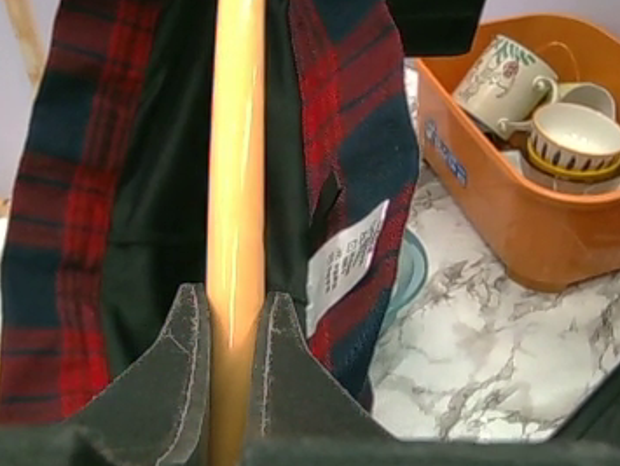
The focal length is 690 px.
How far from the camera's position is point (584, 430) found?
0.70 m

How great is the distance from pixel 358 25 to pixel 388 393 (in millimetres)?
592

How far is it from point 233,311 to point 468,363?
0.68m

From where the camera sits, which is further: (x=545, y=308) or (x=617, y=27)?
(x=617, y=27)

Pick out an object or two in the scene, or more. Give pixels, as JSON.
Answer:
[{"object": "orange hanger", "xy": [236, 51]}]

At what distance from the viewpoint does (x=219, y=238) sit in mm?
136

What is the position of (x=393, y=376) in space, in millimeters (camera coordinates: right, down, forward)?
(90, 155, 751)

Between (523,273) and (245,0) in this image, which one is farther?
(523,273)

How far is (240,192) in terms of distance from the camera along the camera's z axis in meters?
0.14

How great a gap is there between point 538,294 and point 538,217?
0.411ft

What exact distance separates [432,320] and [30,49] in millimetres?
560

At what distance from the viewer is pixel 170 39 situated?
202 millimetres

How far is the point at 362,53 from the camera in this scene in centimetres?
19.7

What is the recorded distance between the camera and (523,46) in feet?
3.03

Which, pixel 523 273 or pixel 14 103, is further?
pixel 14 103

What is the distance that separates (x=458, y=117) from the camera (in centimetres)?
82.1

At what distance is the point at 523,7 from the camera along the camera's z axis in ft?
3.44

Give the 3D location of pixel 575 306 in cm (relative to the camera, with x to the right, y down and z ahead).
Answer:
(30.9, 8.5, 81.5)
